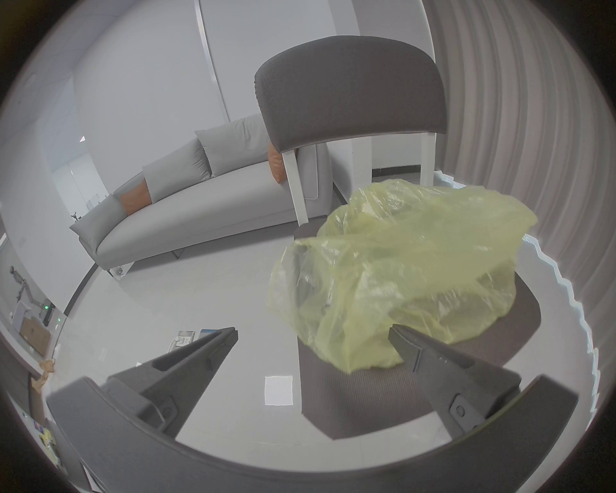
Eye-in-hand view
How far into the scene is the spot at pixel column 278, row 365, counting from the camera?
0.527 m
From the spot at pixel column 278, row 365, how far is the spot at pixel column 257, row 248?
0.726 m
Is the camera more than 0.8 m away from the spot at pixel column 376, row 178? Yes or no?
yes
